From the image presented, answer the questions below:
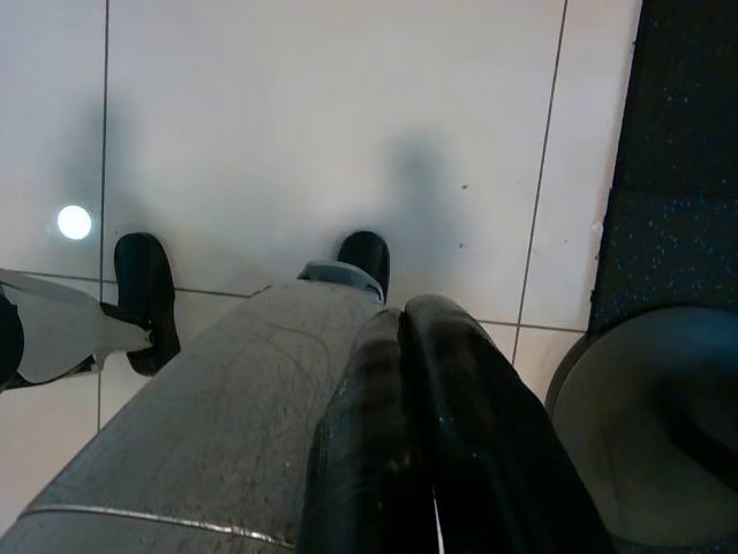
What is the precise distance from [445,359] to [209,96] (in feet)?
1.91

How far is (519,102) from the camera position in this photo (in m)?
0.56

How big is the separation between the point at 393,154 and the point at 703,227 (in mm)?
393

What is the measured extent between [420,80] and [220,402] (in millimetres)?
540

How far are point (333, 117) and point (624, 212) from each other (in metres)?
0.38

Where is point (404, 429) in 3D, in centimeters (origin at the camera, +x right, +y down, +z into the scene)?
(0.4, 2.1, 6.3)

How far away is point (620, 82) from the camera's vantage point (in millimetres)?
560

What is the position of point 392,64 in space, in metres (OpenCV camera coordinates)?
(0.023, -0.250, 0.553)

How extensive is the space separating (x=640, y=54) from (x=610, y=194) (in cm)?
16.8

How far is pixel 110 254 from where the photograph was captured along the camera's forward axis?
23.93 inches

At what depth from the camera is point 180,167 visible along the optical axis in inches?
22.65

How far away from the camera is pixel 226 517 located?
0.07 meters

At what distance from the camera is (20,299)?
0.35 m

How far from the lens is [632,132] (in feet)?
1.86

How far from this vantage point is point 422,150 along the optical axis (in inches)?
22.44

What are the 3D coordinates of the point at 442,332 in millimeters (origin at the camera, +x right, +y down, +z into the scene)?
(11, 9, 74)

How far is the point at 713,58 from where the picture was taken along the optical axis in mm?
553

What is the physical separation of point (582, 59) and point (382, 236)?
319 millimetres
